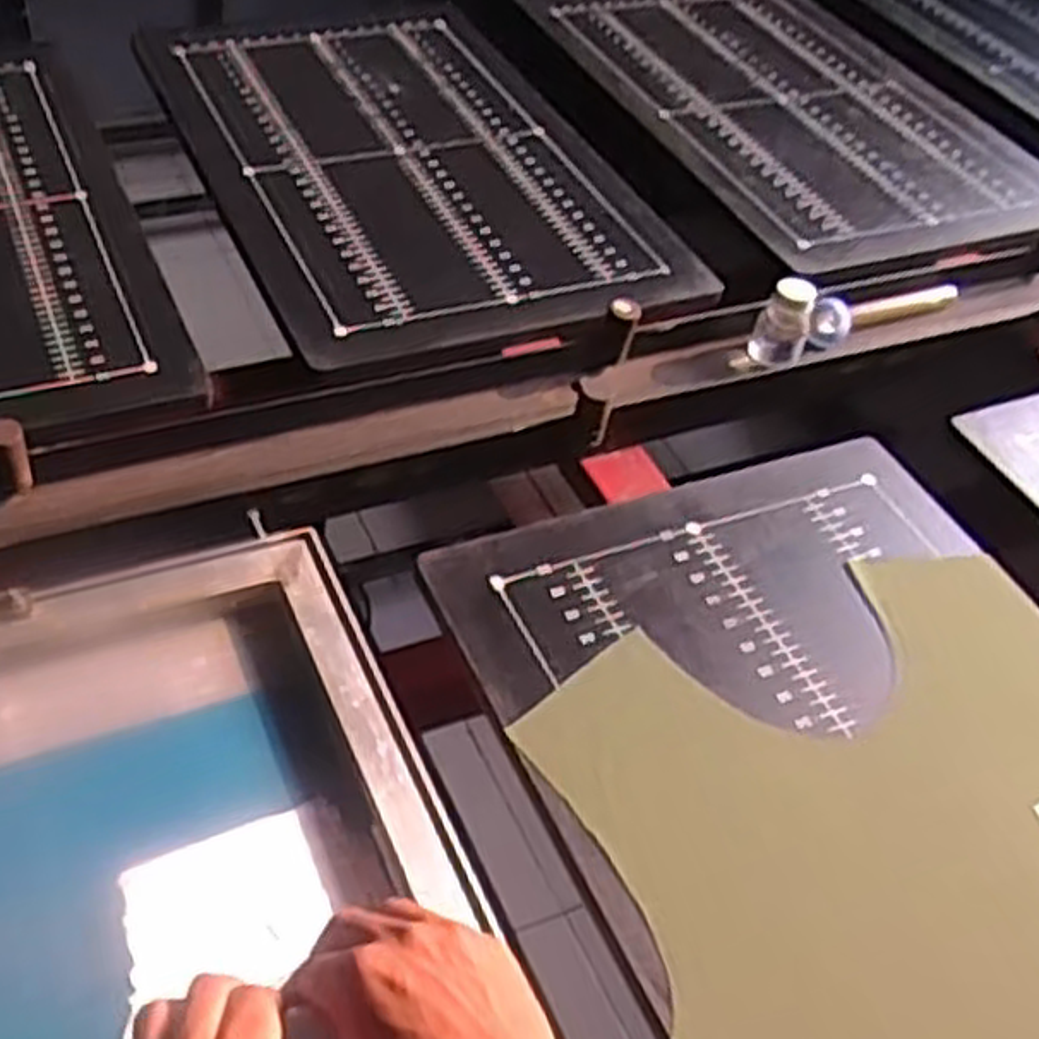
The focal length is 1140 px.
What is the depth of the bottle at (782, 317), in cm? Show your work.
Edge pixels: (798, 277), (768, 368)
True size ≈ 7.8 cm
Apparent size = √((798 - 768)² + (368 - 277)²) = 96 px
Depth = focal length · true size / apparent size = 1140 · 7.8 / 96 = 92.6 cm
